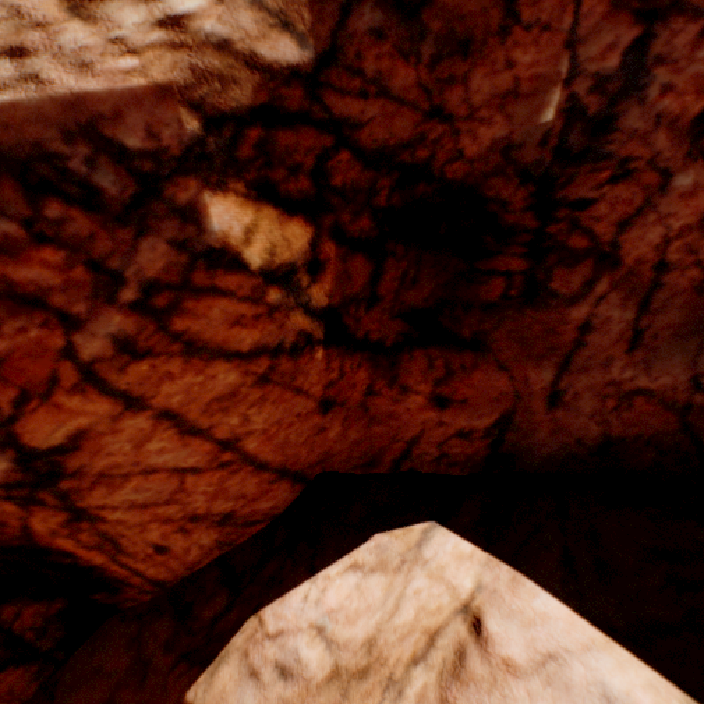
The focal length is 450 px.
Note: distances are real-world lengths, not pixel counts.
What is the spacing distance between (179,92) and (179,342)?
1808 millimetres

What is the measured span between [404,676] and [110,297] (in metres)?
3.52

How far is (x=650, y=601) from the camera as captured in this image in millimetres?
3211

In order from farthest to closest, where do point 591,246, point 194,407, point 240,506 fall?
point 240,506
point 591,246
point 194,407

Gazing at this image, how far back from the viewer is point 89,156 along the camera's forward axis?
321 centimetres

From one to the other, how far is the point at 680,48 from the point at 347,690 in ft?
19.8

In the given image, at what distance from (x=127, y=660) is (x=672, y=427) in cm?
593

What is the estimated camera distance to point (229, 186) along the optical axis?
3.39 meters

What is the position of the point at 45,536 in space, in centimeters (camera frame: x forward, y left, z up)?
(416, 283, -169)

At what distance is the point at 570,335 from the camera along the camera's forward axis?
14.0ft

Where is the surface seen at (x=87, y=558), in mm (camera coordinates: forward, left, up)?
(4416, 2591, -2014)

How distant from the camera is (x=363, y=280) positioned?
4269 mm

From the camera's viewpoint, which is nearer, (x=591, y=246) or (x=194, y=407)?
(x=194, y=407)

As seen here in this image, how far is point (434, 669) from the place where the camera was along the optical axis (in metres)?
3.12

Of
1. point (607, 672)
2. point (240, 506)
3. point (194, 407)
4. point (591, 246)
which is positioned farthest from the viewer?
point (240, 506)

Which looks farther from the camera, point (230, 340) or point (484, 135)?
point (484, 135)

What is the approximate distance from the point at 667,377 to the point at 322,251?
11.3 ft

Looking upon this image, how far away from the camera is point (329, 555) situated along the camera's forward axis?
4.35 meters

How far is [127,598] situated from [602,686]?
4.57 m

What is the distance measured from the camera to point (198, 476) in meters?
4.19

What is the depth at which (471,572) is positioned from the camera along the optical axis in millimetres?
3646

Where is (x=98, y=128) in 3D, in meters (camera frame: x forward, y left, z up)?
(3.18, 1.81, 1.59)
